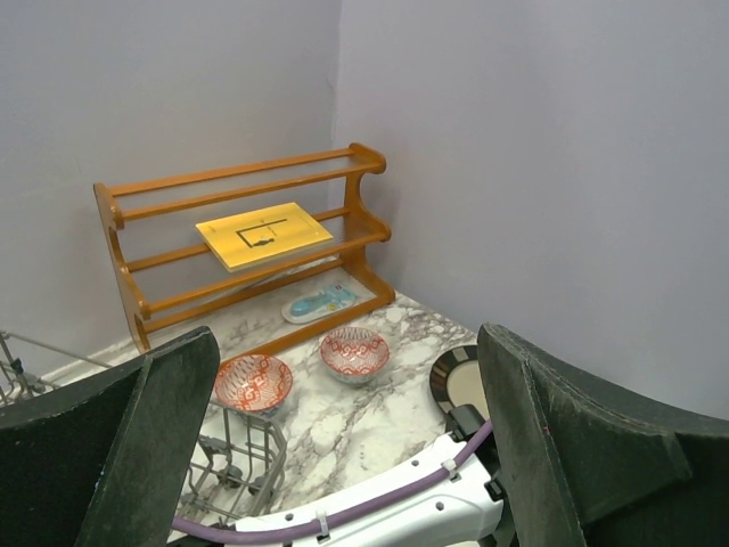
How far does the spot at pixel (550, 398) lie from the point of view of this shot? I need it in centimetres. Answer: Roughly 9.2 centimetres
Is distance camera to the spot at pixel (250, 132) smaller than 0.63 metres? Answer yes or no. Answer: No
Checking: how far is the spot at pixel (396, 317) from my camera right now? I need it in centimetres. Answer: Roughly 95.4 centimetres
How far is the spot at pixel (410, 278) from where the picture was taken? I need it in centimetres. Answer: Roughly 105.5 centimetres
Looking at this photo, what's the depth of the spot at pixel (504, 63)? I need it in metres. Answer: Roughly 0.732 metres
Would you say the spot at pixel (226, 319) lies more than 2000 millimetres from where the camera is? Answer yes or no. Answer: No
